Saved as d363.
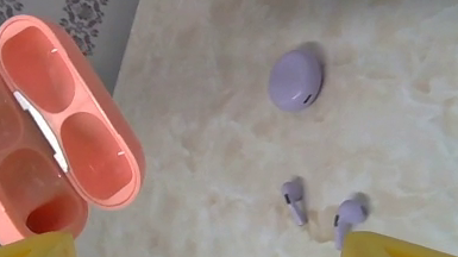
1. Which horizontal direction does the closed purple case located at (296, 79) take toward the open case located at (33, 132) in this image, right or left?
left
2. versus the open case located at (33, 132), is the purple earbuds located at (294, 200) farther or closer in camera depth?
farther
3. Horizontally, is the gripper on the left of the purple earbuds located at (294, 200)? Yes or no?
yes
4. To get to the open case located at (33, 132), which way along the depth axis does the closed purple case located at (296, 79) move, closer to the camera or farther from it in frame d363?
closer
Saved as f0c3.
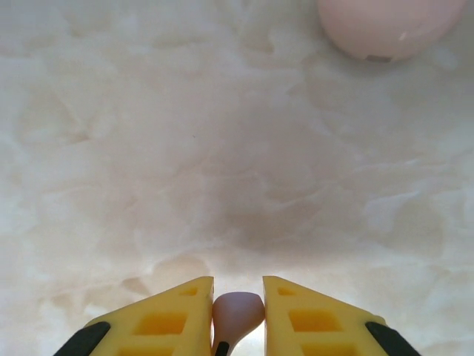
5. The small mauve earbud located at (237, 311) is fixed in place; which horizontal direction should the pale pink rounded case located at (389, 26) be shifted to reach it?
left
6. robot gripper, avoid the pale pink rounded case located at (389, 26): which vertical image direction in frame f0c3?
down
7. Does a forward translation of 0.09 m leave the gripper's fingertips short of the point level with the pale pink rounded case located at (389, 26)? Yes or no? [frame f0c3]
no
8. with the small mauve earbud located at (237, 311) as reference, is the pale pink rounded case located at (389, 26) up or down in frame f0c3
up
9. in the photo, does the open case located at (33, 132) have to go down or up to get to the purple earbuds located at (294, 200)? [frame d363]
down
